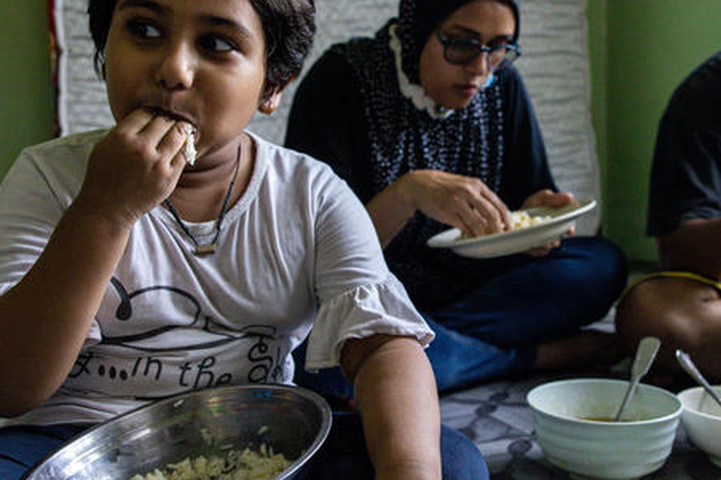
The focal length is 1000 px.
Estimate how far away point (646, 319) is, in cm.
142.9
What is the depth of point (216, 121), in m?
0.887
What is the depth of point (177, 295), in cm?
92.2
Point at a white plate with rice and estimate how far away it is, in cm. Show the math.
Position in the image: (519, 233)
Edge pixels: (429, 246), (594, 208)
Span in pixels = √((594 - 429)² + (246 - 208)²) = 169 px
Actual span ≈ 21.4 cm
Depth = focal length × actual span / span in pixels = 1000 × 21.4 / 169 = 126.6 cm
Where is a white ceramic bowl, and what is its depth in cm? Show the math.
Position in the image: (598, 434)
Edge pixels: (533, 420), (673, 436)
Span in pixels = √((673 - 533)² + (436 - 420)²) = 141 px
Actual span ≈ 15.4 cm
Depth = focal length × actual span / span in pixels = 1000 × 15.4 / 141 = 109.2 cm
